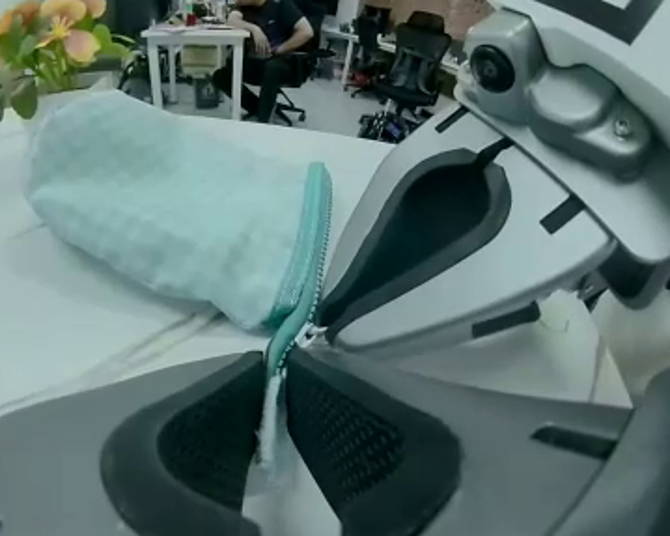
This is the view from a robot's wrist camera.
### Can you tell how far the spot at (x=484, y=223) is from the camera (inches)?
3.5

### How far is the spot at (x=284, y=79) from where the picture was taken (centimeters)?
167.2

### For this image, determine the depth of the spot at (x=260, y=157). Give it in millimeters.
191

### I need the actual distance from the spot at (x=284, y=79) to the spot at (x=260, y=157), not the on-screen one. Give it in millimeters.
1946

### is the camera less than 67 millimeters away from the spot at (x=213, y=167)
No.

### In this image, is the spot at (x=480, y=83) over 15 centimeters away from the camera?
No.

